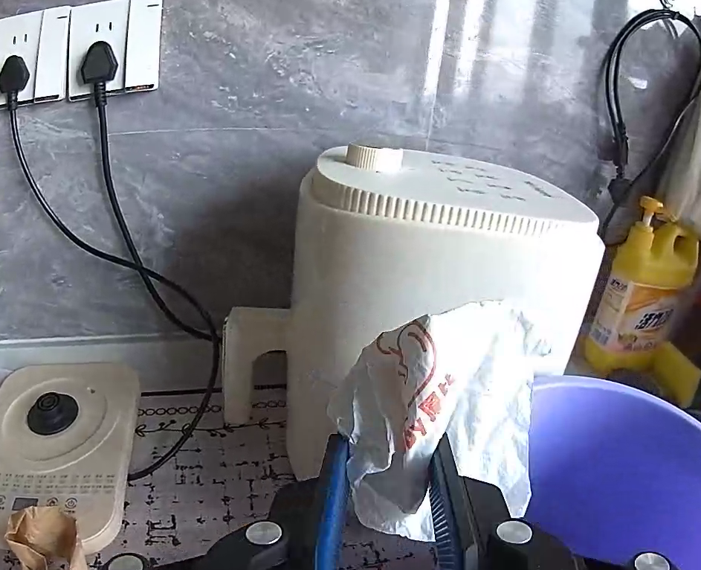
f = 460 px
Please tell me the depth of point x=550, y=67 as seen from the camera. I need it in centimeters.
43 centimeters

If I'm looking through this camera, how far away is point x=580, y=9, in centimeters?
40 centimeters

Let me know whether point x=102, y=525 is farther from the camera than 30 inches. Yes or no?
no

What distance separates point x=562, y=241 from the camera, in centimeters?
24 centimeters

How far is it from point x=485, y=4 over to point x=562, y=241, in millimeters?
299 millimeters

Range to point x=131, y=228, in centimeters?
41 centimeters

